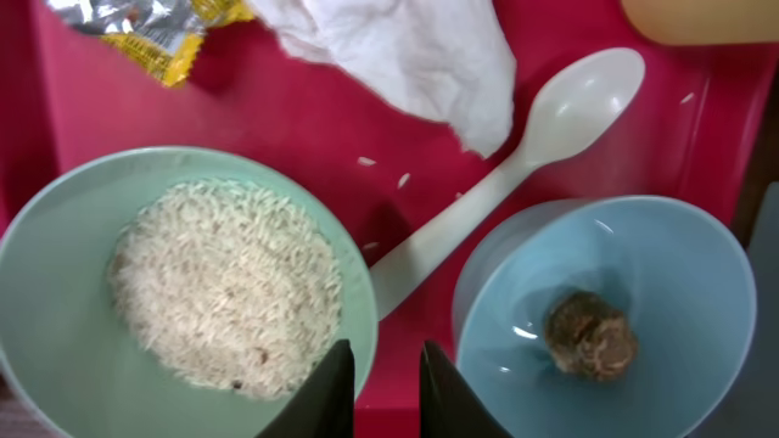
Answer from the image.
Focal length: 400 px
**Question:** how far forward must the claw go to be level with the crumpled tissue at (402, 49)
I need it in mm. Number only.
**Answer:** 76

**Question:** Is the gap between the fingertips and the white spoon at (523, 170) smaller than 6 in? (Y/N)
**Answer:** Y.

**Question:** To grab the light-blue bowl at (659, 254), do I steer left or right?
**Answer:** right

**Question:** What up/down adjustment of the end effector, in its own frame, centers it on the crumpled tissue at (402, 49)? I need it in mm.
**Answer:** 66 up

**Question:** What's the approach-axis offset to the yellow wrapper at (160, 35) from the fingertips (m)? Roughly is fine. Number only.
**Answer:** 0.07

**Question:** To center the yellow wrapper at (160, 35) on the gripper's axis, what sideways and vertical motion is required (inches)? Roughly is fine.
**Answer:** 3 left / 3 up

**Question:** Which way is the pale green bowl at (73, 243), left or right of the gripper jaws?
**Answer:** left

